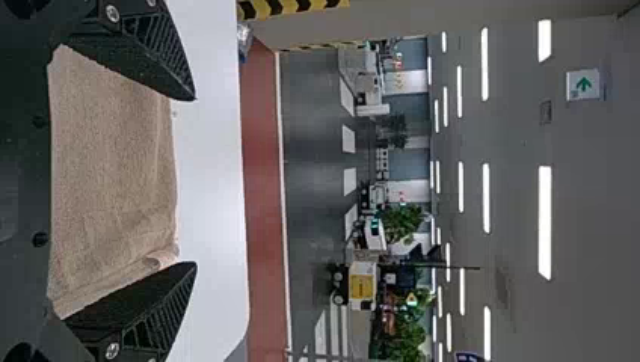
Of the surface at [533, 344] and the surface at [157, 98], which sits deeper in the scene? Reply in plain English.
The surface at [533, 344] is more distant.
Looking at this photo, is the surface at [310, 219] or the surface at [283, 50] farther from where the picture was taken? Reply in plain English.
The surface at [310, 219], it's more distant.
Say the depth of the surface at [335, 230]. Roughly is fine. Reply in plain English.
581cm or so.
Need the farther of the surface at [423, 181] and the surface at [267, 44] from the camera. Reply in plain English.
I'd go with the surface at [423, 181].
